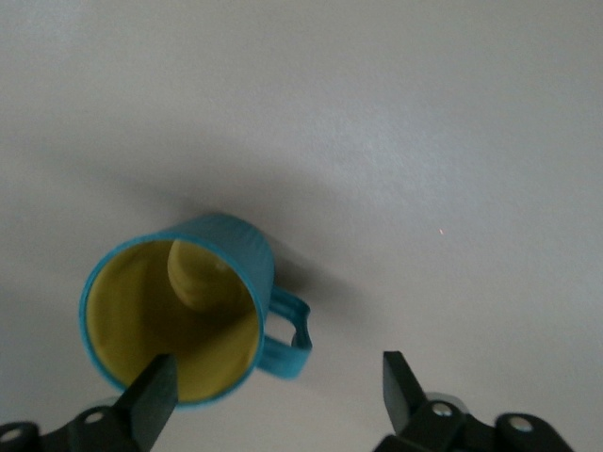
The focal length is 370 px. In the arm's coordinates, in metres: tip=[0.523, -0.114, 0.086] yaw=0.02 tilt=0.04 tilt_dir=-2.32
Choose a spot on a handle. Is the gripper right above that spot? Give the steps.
Handle: pixel (284, 360)
Going straight down, the gripper lands at: (288, 304)
Offset right in the picture: about -0.001 m
Offset up in the picture: about -0.017 m
Picture right, in the arm's axes = (cos(yaw), sin(yaw)) = (cos(0.02), sin(0.02)) = (1.000, 0.020)
Picture up, in the arm's axes = (-sin(yaw), cos(yaw)) = (-0.020, 1.000)
Move = offset right * picture right + offset up * picture up = -0.001 * (1.000, 0.020) + (-0.017) * (-0.020, 1.000) = (-0.001, -0.017) m
New position = tip + move = (0.523, -0.114) + (-0.001, -0.017) = (0.522, -0.131) m
Distance to move = sqrt((-0.001)^2 + (-0.017)^2) = 0.017 m
Lined up (within 0.02 m)? 0.017 < 0.02, so yes
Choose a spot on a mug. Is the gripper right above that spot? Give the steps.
Mug: pixel (187, 291)
Going straight down, the gripper lands at: (288, 304)
Offset right in the picture: about -0.070 m
Offset up in the picture: about 0.005 m
Picture right, in the arm's axes = (cos(yaw), sin(yaw)) = (cos(0.02), sin(0.02)) = (1.000, 0.020)
Picture up, in the arm's axes = (-sin(yaw), cos(yaw)) = (-0.020, 1.000)
Move = offset right * picture right + offset up * picture up = -0.070 * (1.000, 0.020) + 0.005 * (-0.020, 1.000) = (-0.070, 0.004) m
New position = tip + move = (0.523, -0.114) + (-0.070, 0.004) = (0.453, -0.110) m
Distance to move = sqrt((-0.070)^2 + 0.004^2) = 0.070 m
Lined up (within 0.02 m)? 0.070 >= 0.02, so no
